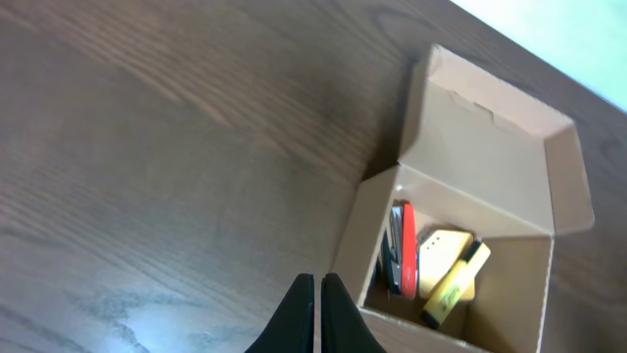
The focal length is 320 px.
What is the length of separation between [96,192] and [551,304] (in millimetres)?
576

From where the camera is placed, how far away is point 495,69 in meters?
0.491

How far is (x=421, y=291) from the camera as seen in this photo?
1.222 feet

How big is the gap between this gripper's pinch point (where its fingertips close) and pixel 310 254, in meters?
0.269

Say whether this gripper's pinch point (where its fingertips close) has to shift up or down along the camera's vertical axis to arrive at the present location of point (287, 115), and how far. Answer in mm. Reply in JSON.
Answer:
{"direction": "up", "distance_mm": 108}

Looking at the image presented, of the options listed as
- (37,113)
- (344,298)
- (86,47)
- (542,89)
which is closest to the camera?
(344,298)

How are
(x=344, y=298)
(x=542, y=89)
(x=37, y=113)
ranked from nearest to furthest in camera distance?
1. (x=344, y=298)
2. (x=37, y=113)
3. (x=542, y=89)

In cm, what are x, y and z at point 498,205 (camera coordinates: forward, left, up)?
(32.0, -18.3, -2.9)

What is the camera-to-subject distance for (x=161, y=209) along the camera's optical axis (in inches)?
12.90

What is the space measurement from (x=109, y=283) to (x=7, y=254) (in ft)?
0.293

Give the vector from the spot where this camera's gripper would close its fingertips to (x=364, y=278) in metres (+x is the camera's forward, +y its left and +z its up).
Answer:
(0.173, -0.042, -0.052)

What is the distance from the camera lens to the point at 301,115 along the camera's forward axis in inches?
15.35

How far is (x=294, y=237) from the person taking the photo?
0.358 metres

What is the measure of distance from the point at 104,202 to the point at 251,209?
0.476 feet

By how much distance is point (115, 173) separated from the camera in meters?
0.323

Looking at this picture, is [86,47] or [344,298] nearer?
[344,298]

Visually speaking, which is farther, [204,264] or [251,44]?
[251,44]

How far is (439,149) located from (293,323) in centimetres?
29.8

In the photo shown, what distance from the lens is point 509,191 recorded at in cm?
33.4

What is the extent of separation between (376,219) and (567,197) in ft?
0.710

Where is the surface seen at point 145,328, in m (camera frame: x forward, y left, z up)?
(0.304, 0.165, -0.146)

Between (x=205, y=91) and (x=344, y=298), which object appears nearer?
(x=344, y=298)

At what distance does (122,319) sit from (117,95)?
22.7 cm

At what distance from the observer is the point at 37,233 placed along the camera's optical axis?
295 millimetres

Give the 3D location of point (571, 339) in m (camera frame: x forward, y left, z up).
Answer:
(0.429, -0.347, -0.221)

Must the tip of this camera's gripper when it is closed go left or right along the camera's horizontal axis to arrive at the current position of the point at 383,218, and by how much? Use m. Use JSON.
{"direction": "right", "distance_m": 0.061}

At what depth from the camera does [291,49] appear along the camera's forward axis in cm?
40.5
